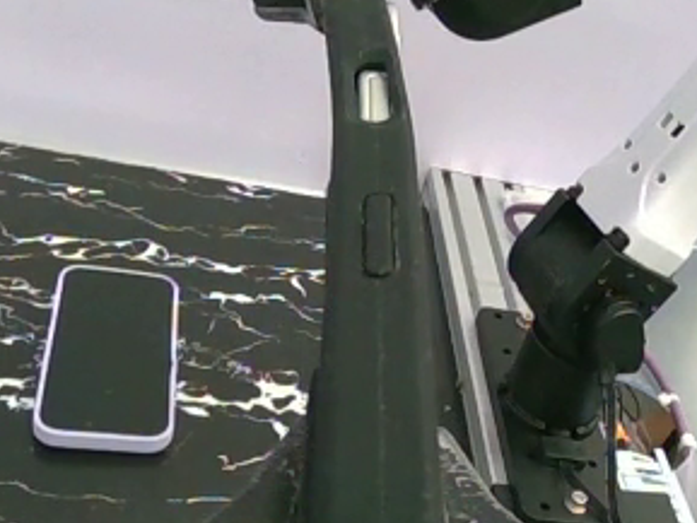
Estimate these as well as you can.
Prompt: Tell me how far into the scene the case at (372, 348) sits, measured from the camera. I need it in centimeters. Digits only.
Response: 9.9

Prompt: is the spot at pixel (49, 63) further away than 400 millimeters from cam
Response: Yes.

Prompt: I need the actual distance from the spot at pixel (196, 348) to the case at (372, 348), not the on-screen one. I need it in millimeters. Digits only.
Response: 516

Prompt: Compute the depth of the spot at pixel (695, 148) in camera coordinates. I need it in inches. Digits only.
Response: 19.1

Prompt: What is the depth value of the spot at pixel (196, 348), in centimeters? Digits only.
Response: 60.4

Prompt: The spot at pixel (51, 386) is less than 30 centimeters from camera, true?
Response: No.

